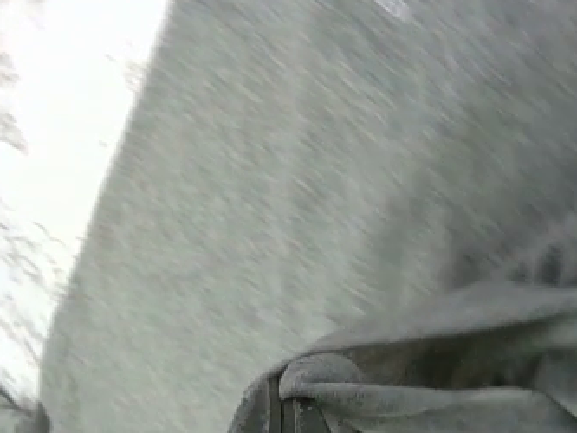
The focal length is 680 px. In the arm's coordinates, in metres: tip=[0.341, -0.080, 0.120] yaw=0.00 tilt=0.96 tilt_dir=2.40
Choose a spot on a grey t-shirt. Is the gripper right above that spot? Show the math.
Grey t-shirt: at (435, 224)
Spot straight below the gripper: (526, 308)
Gap right in the image ≈ -0.036 m
Gap up in the image ≈ 0.024 m
Image right, in the arm's axes = (cos(yaw), sin(yaw)) = (cos(0.00), sin(0.00)) = (1.000, 0.000)
Image up, in the arm's axes = (-sin(yaw), cos(yaw)) = (0.000, 1.000)
Move = gap right * image right + gap up * image up = -0.036 * (1.000, 0.000) + 0.024 * (0.000, 1.000) = (-0.036, 0.024) m
Target = tip + move = (0.341, -0.080) + (-0.036, 0.024) = (0.305, -0.056) m
Length of the move = sqrt((-0.036)^2 + 0.024^2) = 0.043 m
Lined up (within 0.02 m)? 0.043 >= 0.02, so no
